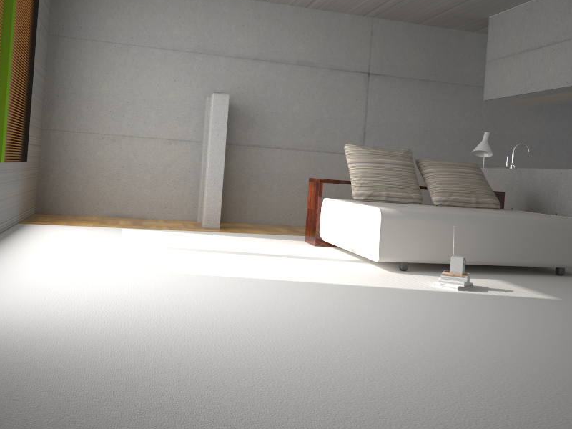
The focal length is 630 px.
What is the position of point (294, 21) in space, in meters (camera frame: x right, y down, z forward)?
(0.13, -2.76, 8.89)

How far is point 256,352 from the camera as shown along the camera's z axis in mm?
2710

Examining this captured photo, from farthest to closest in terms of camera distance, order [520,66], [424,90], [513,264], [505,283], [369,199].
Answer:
1. [424,90]
2. [520,66]
3. [369,199]
4. [513,264]
5. [505,283]

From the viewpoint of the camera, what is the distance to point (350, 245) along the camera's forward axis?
18.9ft

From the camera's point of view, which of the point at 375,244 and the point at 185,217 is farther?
the point at 185,217

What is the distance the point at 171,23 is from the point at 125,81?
1015mm

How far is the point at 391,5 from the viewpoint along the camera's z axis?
8.44m

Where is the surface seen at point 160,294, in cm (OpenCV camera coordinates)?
(-73, 46, 373)

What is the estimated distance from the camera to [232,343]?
2816 mm

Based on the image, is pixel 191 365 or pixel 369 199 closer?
pixel 191 365

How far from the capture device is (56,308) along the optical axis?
10.6 feet

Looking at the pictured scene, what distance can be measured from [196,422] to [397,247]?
3502 millimetres

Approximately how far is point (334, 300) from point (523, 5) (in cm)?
581

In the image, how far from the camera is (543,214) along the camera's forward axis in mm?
6266

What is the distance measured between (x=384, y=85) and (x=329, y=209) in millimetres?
3623

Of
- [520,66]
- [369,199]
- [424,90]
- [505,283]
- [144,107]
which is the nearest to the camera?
[505,283]

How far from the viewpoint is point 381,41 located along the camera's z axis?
924 cm

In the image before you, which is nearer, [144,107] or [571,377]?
[571,377]

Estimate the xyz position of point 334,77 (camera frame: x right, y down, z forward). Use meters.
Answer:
(0.70, -2.00, 9.10)

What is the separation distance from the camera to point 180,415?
1.99 meters

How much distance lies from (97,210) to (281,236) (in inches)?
104

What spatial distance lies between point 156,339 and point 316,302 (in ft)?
4.11

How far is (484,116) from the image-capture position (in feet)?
32.0
